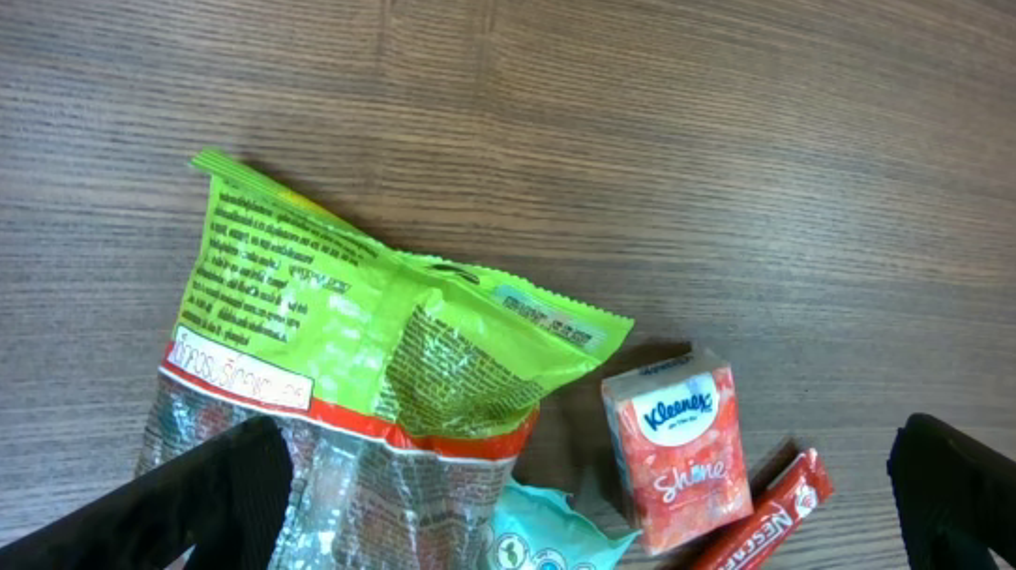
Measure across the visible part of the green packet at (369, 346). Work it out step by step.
Actual size ≈ 5.6 cm
Endpoints: (336, 428), (407, 254)
Size in the image = √((407 - 336)² + (428 - 254)²) = 188 px
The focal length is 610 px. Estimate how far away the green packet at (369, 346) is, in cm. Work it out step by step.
Distance from the camera = focal length · actual size / size in the image = 610 · 5.6 / 188 = 18.2 cm
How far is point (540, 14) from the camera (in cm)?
23.5
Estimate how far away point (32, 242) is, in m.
0.18
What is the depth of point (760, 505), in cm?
29.4
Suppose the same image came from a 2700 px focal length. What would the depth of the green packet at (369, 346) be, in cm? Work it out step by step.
Distance from the camera = focal length · actual size / size in the image = 2700 · 5.6 / 188 = 80.4 cm
